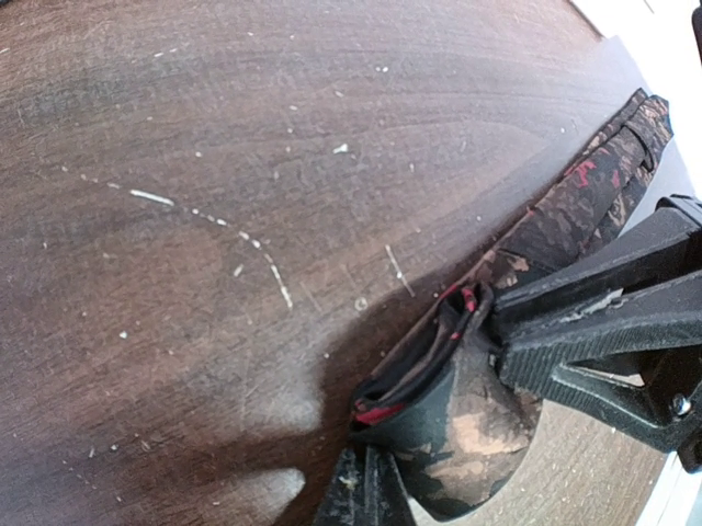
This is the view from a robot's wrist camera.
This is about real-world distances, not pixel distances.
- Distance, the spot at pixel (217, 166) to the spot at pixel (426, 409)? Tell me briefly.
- It comes to 8.5 cm.
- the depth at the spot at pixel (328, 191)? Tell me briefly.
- That's 11.0 cm.
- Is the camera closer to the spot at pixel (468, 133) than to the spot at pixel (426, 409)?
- no
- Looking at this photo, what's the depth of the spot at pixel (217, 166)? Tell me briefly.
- Maybe 9.6 cm.
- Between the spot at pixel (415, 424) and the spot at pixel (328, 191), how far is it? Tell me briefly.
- Roughly 7.1 cm.
